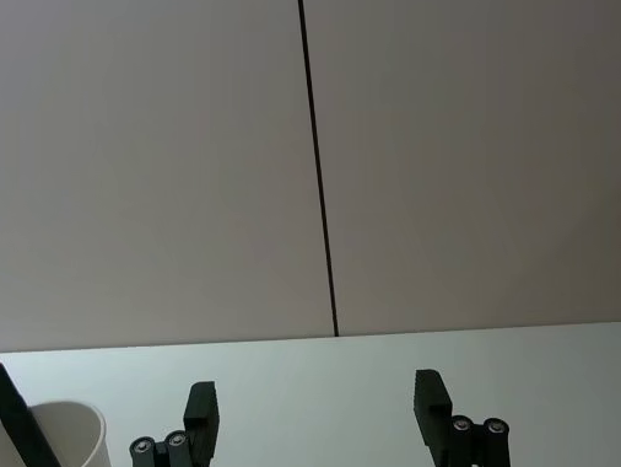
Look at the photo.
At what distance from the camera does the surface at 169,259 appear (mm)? 510 mm.
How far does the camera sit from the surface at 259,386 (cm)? 47.1 cm.
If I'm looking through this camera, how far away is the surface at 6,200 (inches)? 19.5 in.
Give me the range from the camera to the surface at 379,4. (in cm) 40.1 cm.
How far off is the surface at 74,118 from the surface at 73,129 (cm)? 1.1 cm.
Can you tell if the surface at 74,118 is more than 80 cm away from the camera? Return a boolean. False
